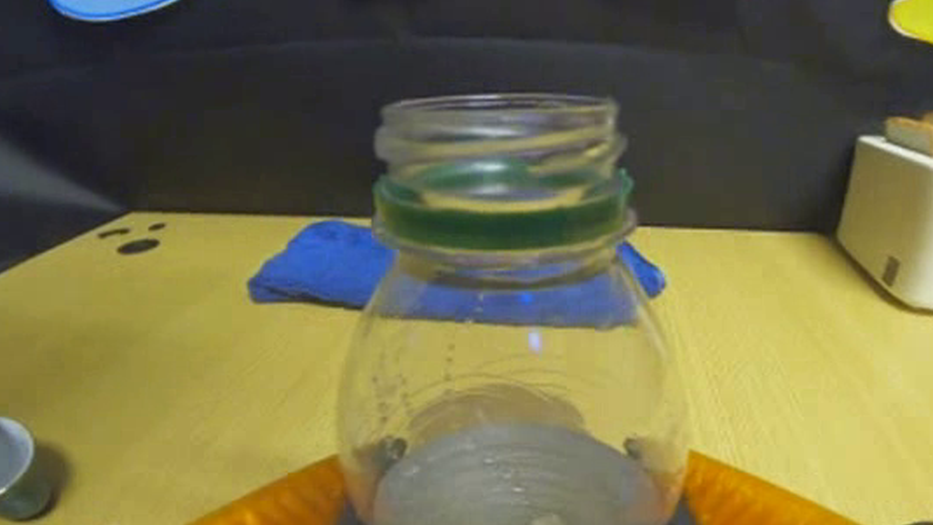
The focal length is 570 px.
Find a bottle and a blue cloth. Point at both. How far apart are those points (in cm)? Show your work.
Bottle: at (515, 450), depth ≈ 8.6 cm
Blue cloth: at (328, 267), depth ≈ 49.2 cm
Offset in the image plane ≈ 16.1 cm
Depth offset = 49.2 - 8.6 = 40.6 cm
Distance = sqrt(offset in the image plane^2 + depth offset^2) = sqrt(16.1^2 + 40.6^2) = 43.7 cm
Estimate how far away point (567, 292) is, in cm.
8.4
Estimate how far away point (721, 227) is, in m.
0.667
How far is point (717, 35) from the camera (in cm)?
53.5
